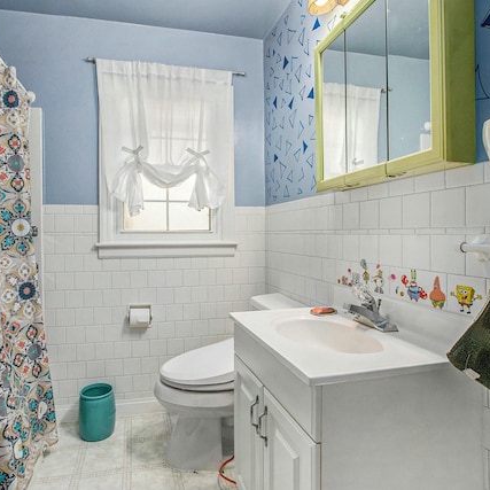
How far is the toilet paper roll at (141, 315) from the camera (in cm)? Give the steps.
Edges: (127, 316), (152, 316)
Real size ≈ 14.7 cm
Size in pixels = 152 − 127 = 25 px
Focal length ≈ 360 px
Distance = focal length × real size / size in pixels = 360 × 14.7 / 25 = 211.7 cm
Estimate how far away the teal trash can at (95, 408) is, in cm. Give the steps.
Edges: (97, 382), (97, 441)
Real size ≈ 32.2 cm
Size in pixels = 441 − 382 = 59 px
Distance = focal length × real size / size in pixels = 360 × 32.2 / 59 = 196.5 cm
